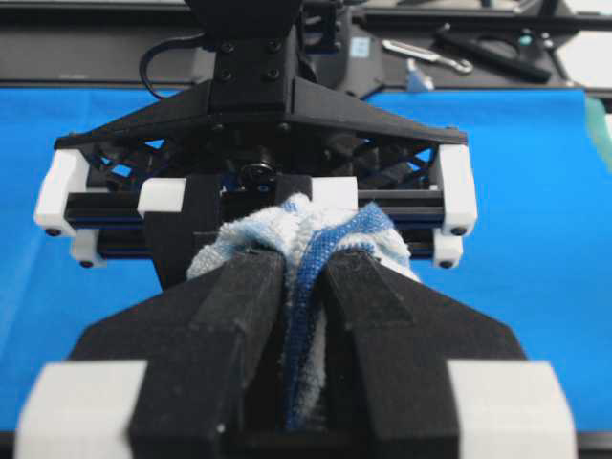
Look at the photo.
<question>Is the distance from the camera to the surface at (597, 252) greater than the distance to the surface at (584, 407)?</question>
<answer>yes</answer>
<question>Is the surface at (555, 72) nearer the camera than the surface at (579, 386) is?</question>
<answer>no</answer>
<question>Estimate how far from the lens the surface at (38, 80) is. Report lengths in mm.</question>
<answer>Depth: 660mm.</answer>
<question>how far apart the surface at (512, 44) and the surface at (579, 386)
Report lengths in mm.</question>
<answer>Just about 477mm.</answer>
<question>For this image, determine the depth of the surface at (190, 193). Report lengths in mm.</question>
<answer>I'd estimate 187mm.</answer>
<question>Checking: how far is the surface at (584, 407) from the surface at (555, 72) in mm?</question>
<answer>approx 440mm</answer>
